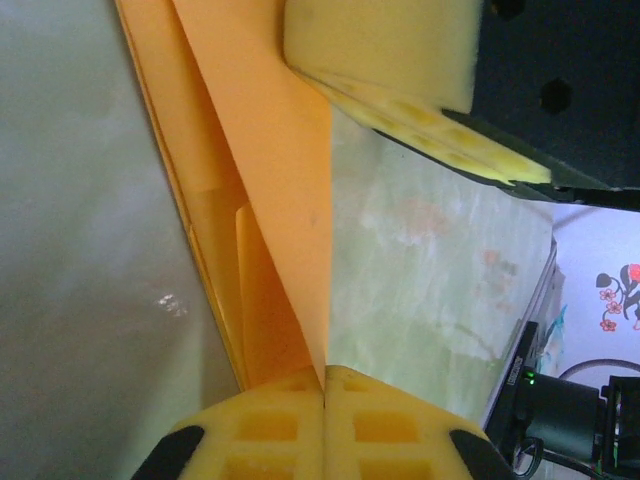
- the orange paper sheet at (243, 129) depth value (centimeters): 7
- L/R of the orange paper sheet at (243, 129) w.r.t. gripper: left
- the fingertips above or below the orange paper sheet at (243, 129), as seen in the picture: below
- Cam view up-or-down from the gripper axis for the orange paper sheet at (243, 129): up
